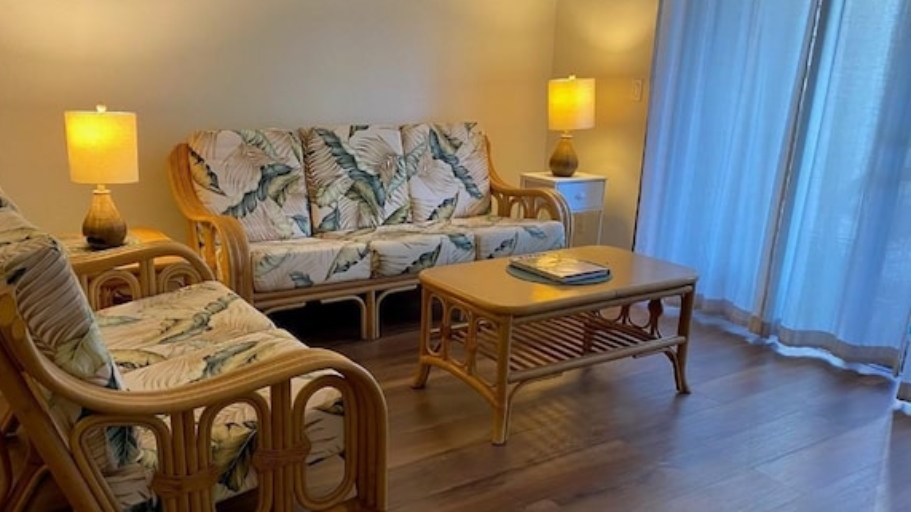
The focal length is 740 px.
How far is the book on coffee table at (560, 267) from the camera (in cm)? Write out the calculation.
Edges: (510, 261), (611, 276)
Actual size ≈ 37.4 cm
Size in the image = √((611 − 510)² + (276 − 261)²) = 102 px
Distance from the camera = focal length × actual size ÷ size in the image = 740 × 37.4 ÷ 102 = 271.3 cm
